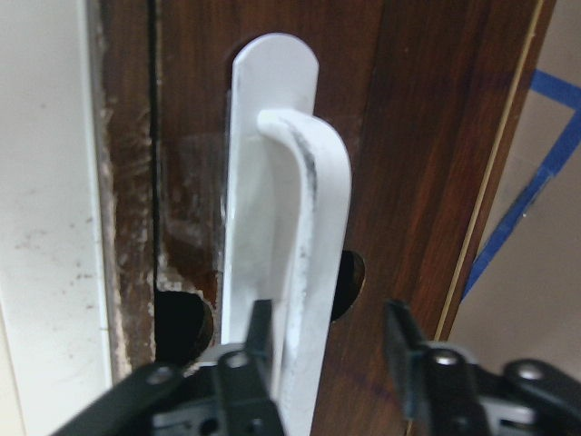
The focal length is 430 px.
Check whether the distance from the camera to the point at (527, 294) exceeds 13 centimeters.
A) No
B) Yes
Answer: B
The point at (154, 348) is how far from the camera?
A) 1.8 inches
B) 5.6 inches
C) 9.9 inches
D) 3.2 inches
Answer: B
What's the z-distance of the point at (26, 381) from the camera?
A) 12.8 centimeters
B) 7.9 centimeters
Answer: A
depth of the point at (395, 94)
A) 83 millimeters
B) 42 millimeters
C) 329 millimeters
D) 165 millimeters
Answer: D
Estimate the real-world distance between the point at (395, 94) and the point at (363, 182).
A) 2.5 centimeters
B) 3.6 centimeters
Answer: B
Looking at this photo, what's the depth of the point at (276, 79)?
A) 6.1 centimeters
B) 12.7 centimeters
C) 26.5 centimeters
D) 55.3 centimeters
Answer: B
